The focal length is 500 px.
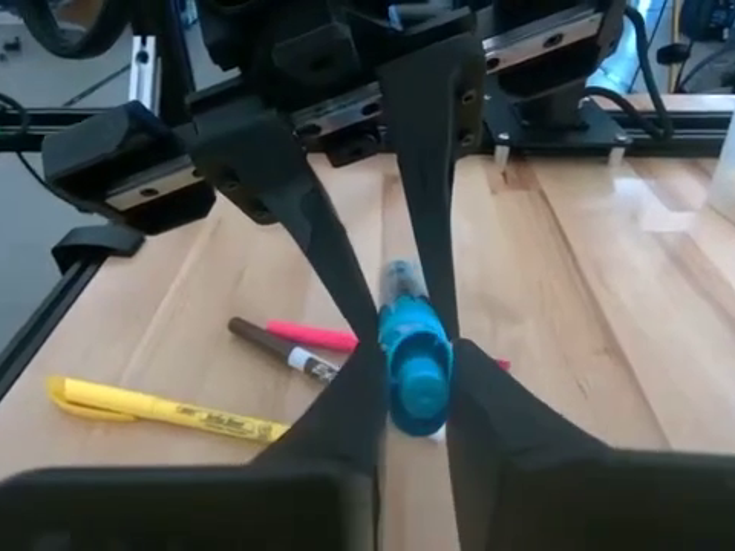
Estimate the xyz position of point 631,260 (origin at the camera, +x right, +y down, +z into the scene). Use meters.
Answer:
(0.182, -0.010, 0.344)

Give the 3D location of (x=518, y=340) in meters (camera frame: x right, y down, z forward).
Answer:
(0.086, 0.037, 0.284)

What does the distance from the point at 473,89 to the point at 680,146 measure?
1.381ft

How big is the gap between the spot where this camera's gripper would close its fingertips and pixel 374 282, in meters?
0.218

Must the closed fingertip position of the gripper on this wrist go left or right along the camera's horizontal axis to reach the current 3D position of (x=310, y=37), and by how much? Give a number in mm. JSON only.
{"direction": "left", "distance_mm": 25}

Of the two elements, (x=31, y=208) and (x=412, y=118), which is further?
(x=31, y=208)

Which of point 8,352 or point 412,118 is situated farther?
point 8,352

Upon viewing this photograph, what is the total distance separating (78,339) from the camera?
285mm

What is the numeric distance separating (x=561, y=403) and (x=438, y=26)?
19.0cm

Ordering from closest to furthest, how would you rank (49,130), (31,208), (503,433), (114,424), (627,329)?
(503,433)
(114,424)
(627,329)
(49,130)
(31,208)

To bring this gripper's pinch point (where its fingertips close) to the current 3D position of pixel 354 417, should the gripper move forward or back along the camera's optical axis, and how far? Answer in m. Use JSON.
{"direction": "back", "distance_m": 0.039}

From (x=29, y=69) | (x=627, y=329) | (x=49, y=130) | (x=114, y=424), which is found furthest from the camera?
(x=29, y=69)

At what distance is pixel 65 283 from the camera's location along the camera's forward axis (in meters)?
0.324

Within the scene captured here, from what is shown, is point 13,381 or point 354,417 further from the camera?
point 13,381

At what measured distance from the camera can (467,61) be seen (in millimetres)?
143

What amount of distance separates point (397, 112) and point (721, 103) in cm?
61.1

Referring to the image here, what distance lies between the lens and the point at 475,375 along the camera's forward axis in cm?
8.6

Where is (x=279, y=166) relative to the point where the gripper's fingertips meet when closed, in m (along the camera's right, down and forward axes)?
(-0.035, -0.052, 0.038)

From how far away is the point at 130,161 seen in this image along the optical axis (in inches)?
6.70

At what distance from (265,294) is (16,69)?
4.013 metres

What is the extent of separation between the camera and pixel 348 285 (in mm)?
151

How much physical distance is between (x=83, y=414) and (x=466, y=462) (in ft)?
0.748

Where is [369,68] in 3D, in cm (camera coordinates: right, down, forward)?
(0.1, -6.2, 14.7)

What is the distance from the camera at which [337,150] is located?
17.4cm

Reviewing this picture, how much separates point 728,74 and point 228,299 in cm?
282.2

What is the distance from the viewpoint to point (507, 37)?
0.158 metres

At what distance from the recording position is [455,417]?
3.25 inches
